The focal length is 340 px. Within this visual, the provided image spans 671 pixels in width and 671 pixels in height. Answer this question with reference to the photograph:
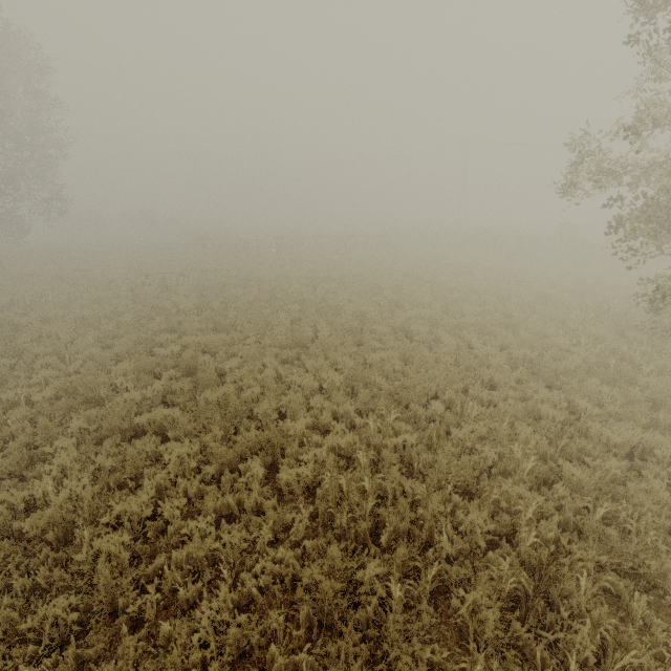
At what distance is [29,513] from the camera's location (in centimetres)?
564

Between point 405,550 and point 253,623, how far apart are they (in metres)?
1.99

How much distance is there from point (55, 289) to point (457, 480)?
2189 centimetres

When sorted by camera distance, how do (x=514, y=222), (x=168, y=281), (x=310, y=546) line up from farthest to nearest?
1. (x=514, y=222)
2. (x=168, y=281)
3. (x=310, y=546)

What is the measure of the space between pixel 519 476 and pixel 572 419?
2802 millimetres

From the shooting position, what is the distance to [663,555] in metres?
4.48

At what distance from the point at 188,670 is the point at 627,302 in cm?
2025

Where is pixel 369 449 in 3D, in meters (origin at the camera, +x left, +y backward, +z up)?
(-0.67, -6.62, -2.24)

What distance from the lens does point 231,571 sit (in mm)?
4719

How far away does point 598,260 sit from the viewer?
25.1 meters

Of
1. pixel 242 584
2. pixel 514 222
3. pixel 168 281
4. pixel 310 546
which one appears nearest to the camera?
pixel 242 584

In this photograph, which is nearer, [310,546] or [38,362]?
[310,546]

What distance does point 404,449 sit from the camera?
7008mm

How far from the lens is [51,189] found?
95.9 feet

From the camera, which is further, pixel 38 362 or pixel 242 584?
pixel 38 362

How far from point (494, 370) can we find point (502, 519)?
191 inches

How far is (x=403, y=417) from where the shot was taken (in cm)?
761

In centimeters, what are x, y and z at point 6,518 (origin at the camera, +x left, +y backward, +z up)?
(503, -514, -280)

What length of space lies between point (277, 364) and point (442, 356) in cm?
493

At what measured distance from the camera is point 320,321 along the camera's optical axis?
1296 cm

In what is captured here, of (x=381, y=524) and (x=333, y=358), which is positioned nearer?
(x=381, y=524)

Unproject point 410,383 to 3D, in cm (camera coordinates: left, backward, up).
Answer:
(-194, -870, -124)
